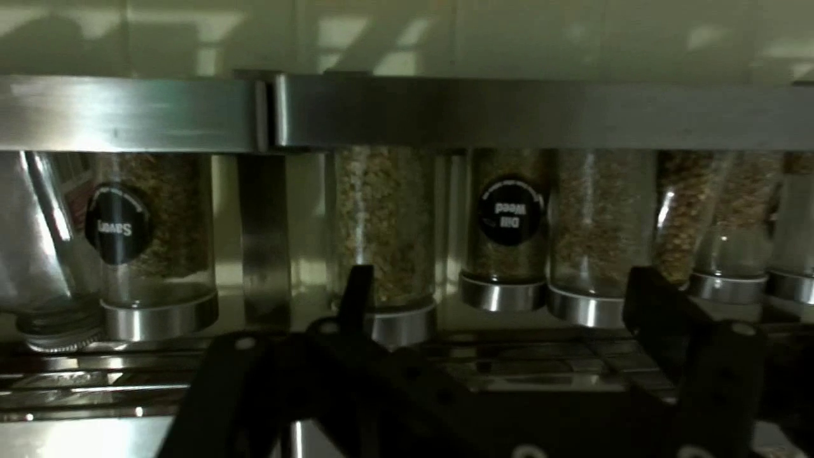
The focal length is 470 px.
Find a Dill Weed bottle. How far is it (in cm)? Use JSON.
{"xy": [507, 254], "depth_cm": 21.1}
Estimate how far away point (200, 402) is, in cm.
8.9
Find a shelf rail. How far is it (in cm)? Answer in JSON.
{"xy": [509, 114], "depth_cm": 16.6}
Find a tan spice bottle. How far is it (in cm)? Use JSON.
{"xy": [601, 222], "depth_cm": 19.0}
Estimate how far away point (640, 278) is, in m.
0.150
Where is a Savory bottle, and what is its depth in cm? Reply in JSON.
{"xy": [163, 222], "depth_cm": 17.6}
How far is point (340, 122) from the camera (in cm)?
16.1
